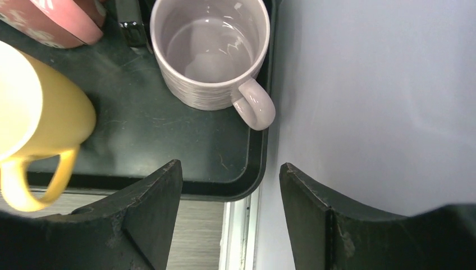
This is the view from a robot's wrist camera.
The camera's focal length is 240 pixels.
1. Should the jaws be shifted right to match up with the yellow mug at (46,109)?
No
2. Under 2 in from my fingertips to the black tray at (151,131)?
No
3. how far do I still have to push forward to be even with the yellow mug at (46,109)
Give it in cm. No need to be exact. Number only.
3
